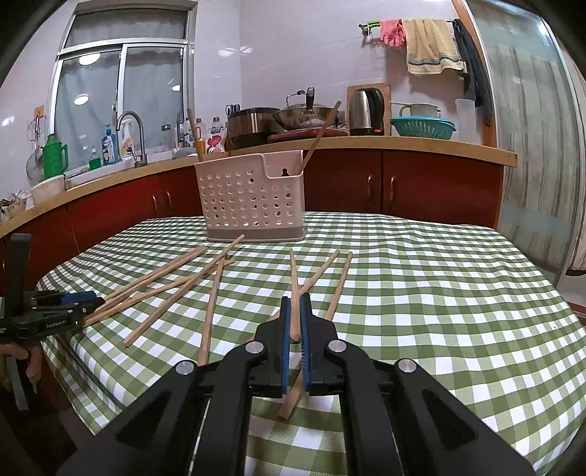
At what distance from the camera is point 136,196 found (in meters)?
0.696

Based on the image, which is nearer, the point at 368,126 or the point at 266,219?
the point at 266,219

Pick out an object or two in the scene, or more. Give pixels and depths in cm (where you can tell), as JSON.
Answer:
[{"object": "kettle", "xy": [366, 110], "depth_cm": 73.1}, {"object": "sink tap", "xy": [143, 146], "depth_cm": 99.0}, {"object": "wooden counter", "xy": [421, 145], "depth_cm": 48.9}, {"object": "curtain", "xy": [538, 147]}, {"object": "beige perforated utensil holder", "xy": [253, 198], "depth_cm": 35.3}, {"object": "chopstick", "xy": [293, 271]}]

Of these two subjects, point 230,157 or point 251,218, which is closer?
point 230,157

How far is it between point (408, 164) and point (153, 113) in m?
1.681

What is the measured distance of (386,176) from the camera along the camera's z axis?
0.608 meters

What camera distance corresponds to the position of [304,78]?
3.826ft

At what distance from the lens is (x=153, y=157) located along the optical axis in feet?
3.791

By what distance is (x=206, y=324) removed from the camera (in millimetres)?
186

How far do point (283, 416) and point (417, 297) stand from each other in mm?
171

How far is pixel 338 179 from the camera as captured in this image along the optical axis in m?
0.714

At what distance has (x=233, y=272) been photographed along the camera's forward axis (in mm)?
287

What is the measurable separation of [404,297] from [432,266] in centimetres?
9.1

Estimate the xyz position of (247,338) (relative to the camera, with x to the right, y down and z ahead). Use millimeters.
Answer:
(-40, 77, 176)

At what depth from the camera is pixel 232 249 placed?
1.176 ft

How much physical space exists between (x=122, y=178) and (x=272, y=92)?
123.8cm

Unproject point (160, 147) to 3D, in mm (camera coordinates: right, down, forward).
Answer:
(-947, -706, 1273)

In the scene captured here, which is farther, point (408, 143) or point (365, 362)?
point (408, 143)
